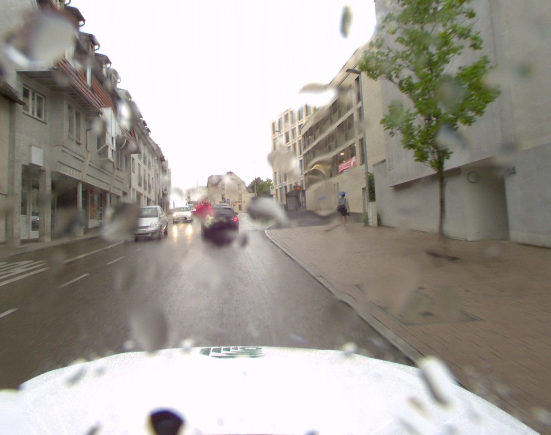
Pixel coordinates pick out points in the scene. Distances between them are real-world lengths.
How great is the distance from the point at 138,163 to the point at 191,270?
30.7 meters

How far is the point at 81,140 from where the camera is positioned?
19838mm

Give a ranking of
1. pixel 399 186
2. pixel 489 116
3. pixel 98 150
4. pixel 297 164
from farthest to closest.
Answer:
pixel 297 164 → pixel 98 150 → pixel 399 186 → pixel 489 116

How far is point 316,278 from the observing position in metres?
7.99

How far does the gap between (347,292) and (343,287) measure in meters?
0.38

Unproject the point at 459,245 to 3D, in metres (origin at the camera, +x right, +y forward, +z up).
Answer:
(4.76, 11.06, -0.71)

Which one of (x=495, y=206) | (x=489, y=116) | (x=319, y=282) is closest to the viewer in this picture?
(x=319, y=282)

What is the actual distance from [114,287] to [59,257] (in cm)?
616

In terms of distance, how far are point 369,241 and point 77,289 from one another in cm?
956

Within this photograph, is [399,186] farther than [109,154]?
No

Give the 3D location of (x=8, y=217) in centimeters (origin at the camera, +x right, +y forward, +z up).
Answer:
(-1107, 1455, -2)

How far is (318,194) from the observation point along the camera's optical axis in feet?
165

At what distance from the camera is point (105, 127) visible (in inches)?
879

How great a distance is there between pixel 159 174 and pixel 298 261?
46089mm

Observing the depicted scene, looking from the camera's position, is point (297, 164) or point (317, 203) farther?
point (297, 164)

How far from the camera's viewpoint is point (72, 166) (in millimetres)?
19132

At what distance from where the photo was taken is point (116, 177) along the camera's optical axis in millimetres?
26889

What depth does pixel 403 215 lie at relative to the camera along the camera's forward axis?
17587mm

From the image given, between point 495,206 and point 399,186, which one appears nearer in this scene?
point 495,206

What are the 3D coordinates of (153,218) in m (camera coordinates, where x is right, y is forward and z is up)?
(-5.94, 17.88, -0.05)

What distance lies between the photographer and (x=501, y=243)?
1093 cm

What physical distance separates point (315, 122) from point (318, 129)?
1.45 m

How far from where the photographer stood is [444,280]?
7061 mm
